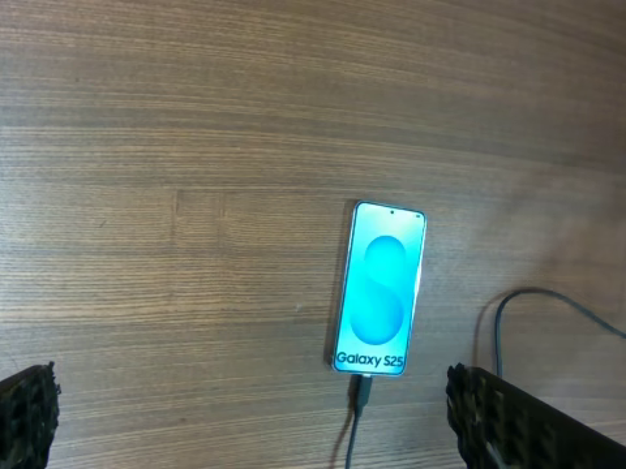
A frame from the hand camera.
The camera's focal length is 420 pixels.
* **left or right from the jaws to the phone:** right
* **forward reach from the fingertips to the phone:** 24.0 cm
